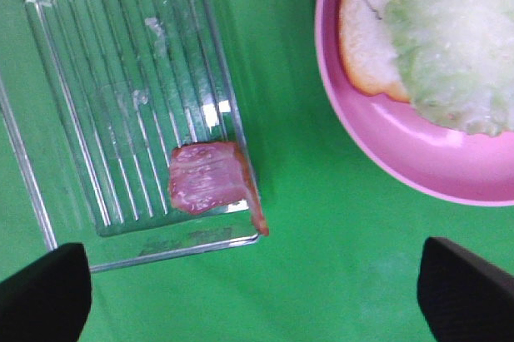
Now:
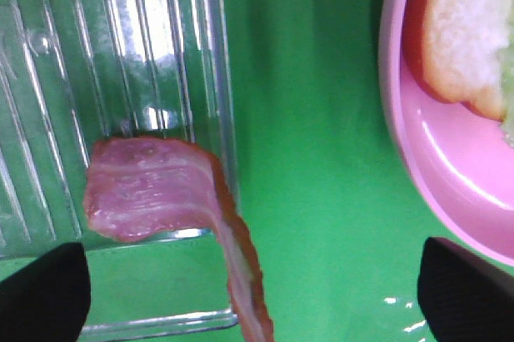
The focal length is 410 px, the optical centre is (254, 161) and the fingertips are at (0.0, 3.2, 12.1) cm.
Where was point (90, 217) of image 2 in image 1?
[172, 198]
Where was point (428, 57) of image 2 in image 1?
[349, 70]
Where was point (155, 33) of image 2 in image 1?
[200, 83]
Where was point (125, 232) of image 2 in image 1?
[193, 207]
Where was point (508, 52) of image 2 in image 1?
[399, 60]
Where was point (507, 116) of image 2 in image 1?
[412, 99]
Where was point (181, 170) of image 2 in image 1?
[222, 162]
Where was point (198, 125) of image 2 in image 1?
[229, 133]
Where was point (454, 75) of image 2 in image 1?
[369, 78]
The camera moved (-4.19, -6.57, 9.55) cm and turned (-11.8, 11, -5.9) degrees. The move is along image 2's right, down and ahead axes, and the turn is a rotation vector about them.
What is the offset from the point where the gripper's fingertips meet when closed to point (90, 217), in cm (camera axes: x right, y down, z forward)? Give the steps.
Same point in image 1: (172, 198)
Lens distortion: small
With the camera's turn undone = (172, 198) rotated by (11.8, -11, 5.9) degrees = (86, 99)
Disparity in y = 99 - 217 = -118 px
Pixels from centre = 99 - 161 = -62 px
Depth = (focal length * move down - pixels from centre * move ahead) / disparity = (410 * (-6.57) - (-62) * 9.55) / (-118) = (-2693.7 - (-592.1)) / (-118) = -2101.6 / (-118) = 17.8 cm
Right of the camera = (x - centre x) * depth / focal length = (90 - 254) * 17.8 / 410 = -7.1 cm
Down from the camera = (y - centre y) * depth / focal length = (217 - 161) * 17.8 / 410 = 2.4 cm
From the fingertips = (right, down, depth) - fingertips = (-7.1, 2.4, 17.8) - (0.0, 3.2, 12.1) = (-7.1, -0.8, 5.7) cm
Would the fingertips close on that exact spot? no
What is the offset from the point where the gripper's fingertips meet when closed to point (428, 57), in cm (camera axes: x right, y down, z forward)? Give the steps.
Same point in image 1: (349, 70)
Lens distortion: small
With the camera's turn undone = (349, 70) rotated by (11.8, -11, 5.9) degrees = (286, -13)
Disparity in x = 286 - 428 = -142 px
Pixels from centre = 286 - 254 = 32 px
Depth = (focal length * move right - pixels from centre * move ahead) / disparity = (410 * (-4.19) - 32 * 9.55) / (-142) = (-1717.9 - 305.6) / (-142) = -2023.5 / (-142) = 14.2 cm
Right of the camera = (x - centre x) * depth / focal length = (428 - 254) * 14.2 / 410 = 6.0 cm
Down from the camera = (y - centre y) * depth / focal length = (57 - 161) * 14.2 / 410 = -3.6 cm
From the fingertips = (right, down, depth) - fingertips = (6.0, -3.6, 14.2) - (0.0, 3.2, 12.1) = (6.0, -6.8, 2.1) cm
Would the fingertips close on that exact spot? no
